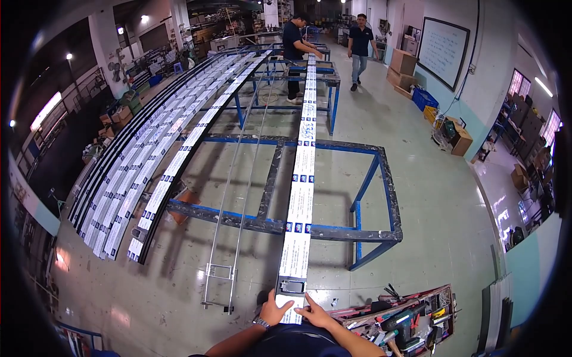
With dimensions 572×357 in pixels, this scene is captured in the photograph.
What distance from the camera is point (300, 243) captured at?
25.68 inches

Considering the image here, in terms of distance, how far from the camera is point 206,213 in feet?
2.63

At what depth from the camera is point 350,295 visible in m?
1.13

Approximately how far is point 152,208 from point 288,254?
717 millimetres

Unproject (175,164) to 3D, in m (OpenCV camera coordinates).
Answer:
(-0.676, -0.048, 0.939)

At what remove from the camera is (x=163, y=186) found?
83.1 centimetres

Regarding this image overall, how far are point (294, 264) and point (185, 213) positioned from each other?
0.60m

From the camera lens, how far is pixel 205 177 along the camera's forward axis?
189.8cm

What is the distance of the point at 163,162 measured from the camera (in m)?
2.07

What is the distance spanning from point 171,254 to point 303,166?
4.991 ft

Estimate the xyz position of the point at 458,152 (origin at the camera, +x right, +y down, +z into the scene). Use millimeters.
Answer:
(2756, -319, 1979)

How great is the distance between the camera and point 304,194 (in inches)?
31.54

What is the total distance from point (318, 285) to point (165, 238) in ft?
4.96

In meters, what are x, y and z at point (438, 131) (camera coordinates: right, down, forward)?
(2.509, -0.688, 2.222)

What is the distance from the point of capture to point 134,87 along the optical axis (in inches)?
104.11

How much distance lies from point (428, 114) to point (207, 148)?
149.40 inches

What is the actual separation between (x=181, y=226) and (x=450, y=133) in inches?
146.78

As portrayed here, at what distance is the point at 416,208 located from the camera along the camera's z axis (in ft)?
5.19
